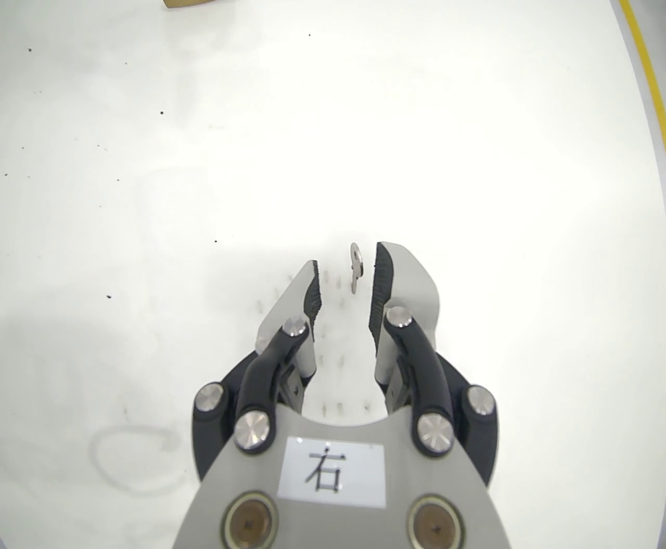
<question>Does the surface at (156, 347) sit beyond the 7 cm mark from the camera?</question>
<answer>yes</answer>
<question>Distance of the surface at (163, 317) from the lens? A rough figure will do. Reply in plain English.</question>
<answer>From where the picture was taken, the surface at (163, 317) is about 14 cm away.</answer>
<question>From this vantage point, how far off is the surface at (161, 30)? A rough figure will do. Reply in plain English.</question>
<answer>In camera coordinates, the surface at (161, 30) has a depth of 14 cm.</answer>
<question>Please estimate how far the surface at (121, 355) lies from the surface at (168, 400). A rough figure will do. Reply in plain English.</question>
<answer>The surface at (121, 355) and the surface at (168, 400) sit about 4 cm from each other.</answer>
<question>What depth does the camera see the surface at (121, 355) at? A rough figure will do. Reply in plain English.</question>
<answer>The surface at (121, 355) lies at roughly 14 cm from the camera.</answer>
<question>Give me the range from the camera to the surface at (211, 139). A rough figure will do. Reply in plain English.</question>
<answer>From the viewpoint of this photo, the surface at (211, 139) is 15 cm away.</answer>
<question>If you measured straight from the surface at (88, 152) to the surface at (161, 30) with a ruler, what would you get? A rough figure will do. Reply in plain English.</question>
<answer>The distance of the surface at (88, 152) from the surface at (161, 30) is about 9 cm.</answer>
